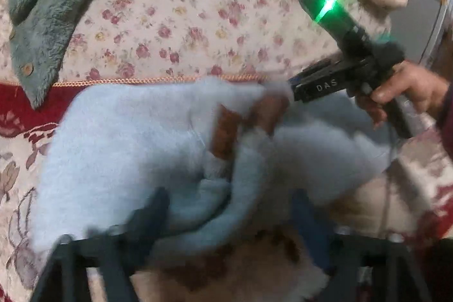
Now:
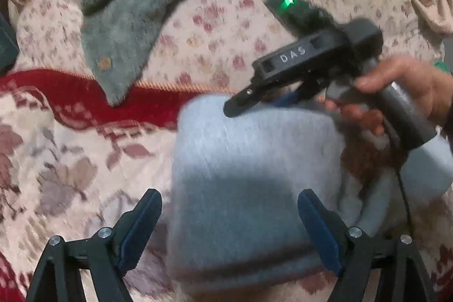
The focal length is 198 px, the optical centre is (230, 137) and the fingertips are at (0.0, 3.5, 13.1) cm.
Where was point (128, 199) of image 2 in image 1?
[35, 194]
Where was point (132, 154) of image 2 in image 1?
[43, 152]
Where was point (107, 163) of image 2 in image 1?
[27, 164]
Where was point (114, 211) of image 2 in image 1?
[26, 206]
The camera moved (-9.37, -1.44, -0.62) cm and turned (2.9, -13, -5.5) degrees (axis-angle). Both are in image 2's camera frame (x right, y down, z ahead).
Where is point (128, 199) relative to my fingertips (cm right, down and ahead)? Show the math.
Match in image 1: (35, 194)
Lens distortion: too large to triangulate
Estimated depth ≈ 20.8 cm
Right of the camera ≈ -12.3 cm
Down from the camera ≈ 7.5 cm
From the fingertips = (right, down, depth) − fingertips = (-12.3, 7.5, 20.8) − (0.0, 3.5, 13.1) = (-12.3, 4.0, 7.7) cm
Is that point where the fingertips would close? no
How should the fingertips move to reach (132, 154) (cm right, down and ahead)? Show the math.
Match in image 1: (43, 152)
Lens distortion: too large to triangulate
Estimated depth ≈ 27.6 cm
Right of the camera ≈ -15.0 cm
Down from the camera ≈ 2.7 cm
From the fingertips = (right, down, depth) − fingertips = (-15.0, 2.7, 27.6) − (0.0, 3.5, 13.1) = (-15.0, -0.8, 14.5) cm
Is that point where the fingertips would close? no
